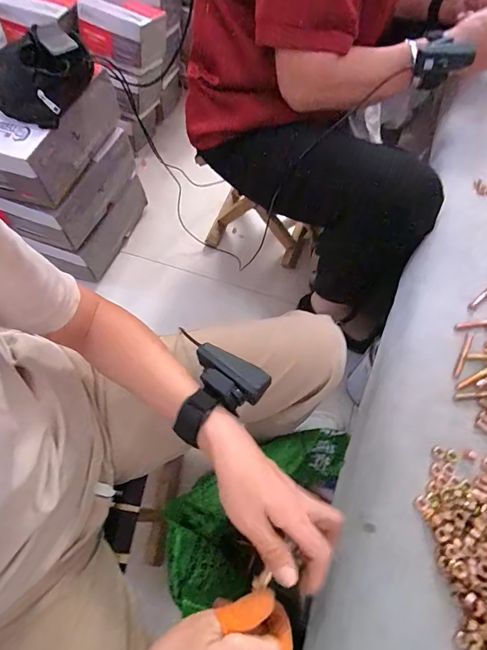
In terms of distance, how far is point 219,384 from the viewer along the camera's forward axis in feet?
1.102

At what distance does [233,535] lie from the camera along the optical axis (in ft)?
1.878

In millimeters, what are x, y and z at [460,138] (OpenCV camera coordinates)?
(349, -301, 626)

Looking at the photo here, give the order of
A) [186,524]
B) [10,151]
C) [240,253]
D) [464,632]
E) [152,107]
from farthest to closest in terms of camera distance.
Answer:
[152,107]
[240,253]
[10,151]
[186,524]
[464,632]

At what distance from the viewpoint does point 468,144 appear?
2.022ft

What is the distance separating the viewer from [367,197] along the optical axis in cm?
61.1

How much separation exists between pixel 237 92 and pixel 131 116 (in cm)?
63.0

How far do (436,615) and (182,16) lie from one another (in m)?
1.460

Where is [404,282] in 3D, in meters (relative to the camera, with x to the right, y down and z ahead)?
(0.215, -0.056, 0.514)

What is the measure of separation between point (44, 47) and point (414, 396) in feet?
2.878

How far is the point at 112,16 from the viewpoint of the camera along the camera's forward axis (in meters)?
0.956

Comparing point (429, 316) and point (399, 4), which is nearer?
point (429, 316)

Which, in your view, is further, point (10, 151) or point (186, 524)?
point (10, 151)

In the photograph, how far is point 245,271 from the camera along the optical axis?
102.5 centimetres

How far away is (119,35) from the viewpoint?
0.960 meters

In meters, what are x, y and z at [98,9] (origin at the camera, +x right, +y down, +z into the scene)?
(-0.360, -0.778, 0.946)

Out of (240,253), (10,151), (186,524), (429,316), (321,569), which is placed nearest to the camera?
(321,569)

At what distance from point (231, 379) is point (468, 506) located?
26.9cm

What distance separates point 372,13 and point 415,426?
2.424 ft

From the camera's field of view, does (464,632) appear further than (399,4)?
No

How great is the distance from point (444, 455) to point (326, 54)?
534mm

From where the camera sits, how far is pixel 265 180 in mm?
689

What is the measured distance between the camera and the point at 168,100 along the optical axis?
1.206m
